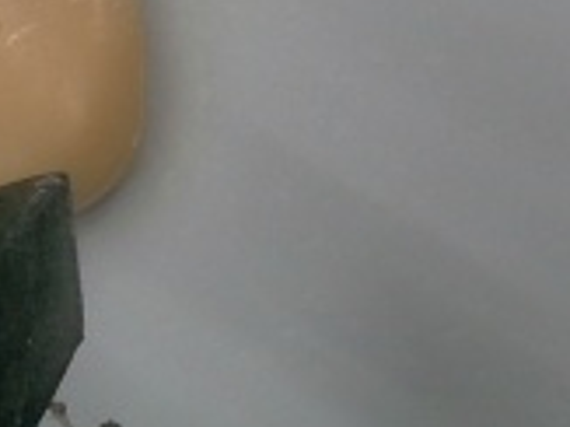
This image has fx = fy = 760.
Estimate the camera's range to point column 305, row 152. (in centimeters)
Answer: It's roughly 15.6 centimeters from the lens.
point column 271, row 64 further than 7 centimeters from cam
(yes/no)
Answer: yes
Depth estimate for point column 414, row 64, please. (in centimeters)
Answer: Looks like 16.0 centimeters.
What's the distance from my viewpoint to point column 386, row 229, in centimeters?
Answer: It's 15.1 centimeters away.
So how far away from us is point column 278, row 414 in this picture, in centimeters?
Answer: 14.3 centimeters from the camera.
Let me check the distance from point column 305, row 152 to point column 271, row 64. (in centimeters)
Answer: ~2.1 centimeters
